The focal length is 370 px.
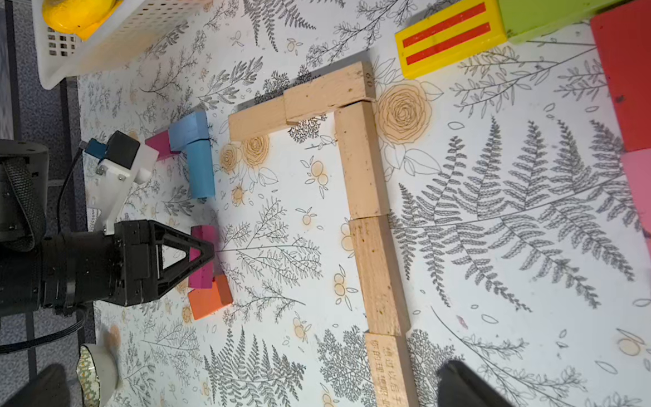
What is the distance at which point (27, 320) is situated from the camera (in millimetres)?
598

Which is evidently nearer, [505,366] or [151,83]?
[505,366]

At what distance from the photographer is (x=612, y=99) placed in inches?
7.86

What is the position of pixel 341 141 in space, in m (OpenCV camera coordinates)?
(0.010, -0.044, 0.283)

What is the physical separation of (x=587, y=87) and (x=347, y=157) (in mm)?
134

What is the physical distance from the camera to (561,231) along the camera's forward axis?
22.9 cm

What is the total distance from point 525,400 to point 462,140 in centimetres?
14.2

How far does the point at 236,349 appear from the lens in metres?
0.397

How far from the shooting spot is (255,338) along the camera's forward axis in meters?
0.378

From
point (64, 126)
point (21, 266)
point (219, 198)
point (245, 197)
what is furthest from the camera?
point (64, 126)

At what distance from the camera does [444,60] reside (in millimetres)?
239

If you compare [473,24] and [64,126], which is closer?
[473,24]

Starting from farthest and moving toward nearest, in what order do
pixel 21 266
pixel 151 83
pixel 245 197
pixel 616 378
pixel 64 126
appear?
pixel 64 126 → pixel 151 83 → pixel 245 197 → pixel 21 266 → pixel 616 378

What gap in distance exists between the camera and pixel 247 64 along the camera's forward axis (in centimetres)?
35.2

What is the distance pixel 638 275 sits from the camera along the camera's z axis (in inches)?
8.47

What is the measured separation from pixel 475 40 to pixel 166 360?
0.489m

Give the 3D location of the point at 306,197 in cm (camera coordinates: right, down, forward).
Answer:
(-1.9, -0.5, 32.5)

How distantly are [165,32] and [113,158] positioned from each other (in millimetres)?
184

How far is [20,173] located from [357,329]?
0.275 m

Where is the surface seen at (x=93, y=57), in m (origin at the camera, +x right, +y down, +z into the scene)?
(-0.259, -0.153, 0.366)

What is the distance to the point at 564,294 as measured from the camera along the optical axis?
232mm

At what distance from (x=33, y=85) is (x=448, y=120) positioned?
743mm

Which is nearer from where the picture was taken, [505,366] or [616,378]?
[616,378]
